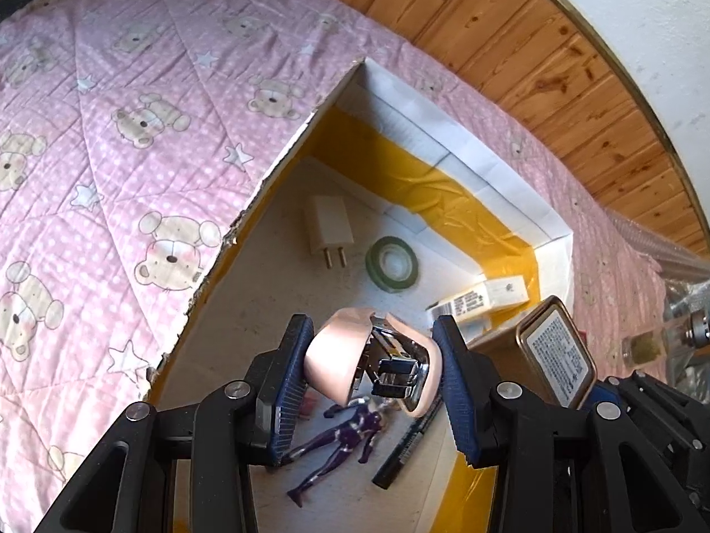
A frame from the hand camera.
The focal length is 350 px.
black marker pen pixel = (412, 446)
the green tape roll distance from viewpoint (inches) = 11.5
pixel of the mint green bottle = Not in frame.
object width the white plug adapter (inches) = 1.3
